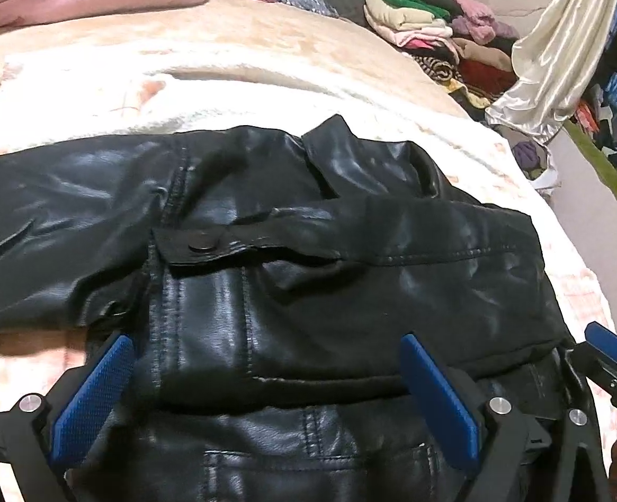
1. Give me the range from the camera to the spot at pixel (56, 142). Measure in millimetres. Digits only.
201
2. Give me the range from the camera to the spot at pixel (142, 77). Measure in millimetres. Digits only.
292
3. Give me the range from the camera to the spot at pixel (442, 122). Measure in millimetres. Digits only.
647
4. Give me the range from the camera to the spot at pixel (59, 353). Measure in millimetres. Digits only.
127
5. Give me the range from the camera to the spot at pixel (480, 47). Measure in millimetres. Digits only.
1351
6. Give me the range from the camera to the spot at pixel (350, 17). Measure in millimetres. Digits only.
1582
